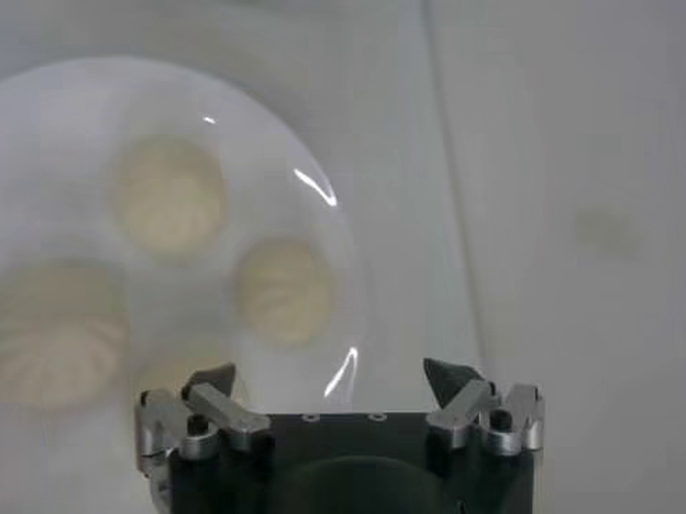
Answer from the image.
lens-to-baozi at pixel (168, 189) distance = 32.0 cm
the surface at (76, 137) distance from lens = 28.1 cm
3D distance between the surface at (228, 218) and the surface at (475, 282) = 31.3 cm
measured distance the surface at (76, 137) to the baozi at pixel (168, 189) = 6.6 cm
